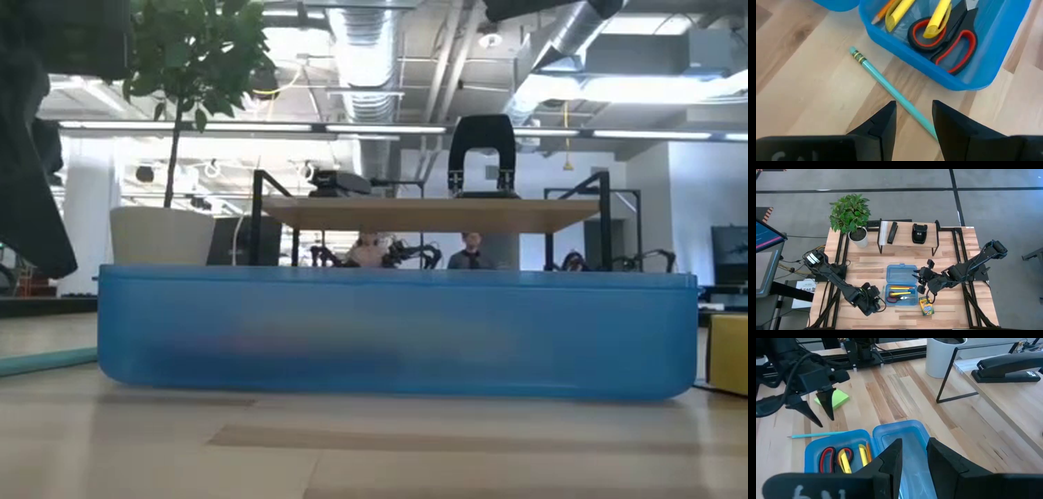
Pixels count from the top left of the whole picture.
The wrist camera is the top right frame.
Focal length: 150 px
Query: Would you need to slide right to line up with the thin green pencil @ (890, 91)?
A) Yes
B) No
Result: B) No
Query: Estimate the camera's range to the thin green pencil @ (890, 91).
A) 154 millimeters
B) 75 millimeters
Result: A) 154 millimeters
